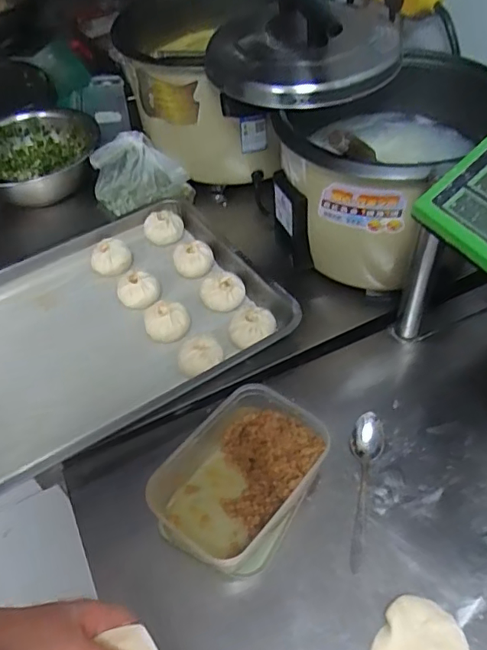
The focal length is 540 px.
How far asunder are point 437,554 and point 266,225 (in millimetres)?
669

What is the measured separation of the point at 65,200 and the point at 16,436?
52.8 cm

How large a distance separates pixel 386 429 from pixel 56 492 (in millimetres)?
1154

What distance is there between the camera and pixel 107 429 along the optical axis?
2.182 feet

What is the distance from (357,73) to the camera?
774 mm

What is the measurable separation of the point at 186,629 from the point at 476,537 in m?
0.33

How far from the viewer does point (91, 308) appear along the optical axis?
0.87 metres

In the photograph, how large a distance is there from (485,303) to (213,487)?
19.37 inches

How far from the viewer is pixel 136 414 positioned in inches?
26.90

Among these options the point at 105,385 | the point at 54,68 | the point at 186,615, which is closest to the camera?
the point at 186,615

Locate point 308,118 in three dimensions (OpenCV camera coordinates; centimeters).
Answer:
(9.6, -30.3, 81.8)

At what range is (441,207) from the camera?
1.751 ft

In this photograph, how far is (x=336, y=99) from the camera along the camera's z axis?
774mm

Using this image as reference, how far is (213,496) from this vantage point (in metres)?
0.63

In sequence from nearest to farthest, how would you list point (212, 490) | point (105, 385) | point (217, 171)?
point (212, 490), point (105, 385), point (217, 171)

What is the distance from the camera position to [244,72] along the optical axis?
0.86 metres

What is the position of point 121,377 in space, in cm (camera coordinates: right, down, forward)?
(-17.5, 7.6, 77.5)

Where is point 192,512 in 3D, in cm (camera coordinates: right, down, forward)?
(-6.0, 21.9, 61.9)

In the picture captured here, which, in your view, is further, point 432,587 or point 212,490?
point 212,490

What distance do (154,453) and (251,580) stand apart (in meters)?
0.22

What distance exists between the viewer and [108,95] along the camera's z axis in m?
1.34

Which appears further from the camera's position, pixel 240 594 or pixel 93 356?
pixel 93 356

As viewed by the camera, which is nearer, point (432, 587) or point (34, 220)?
point (432, 587)
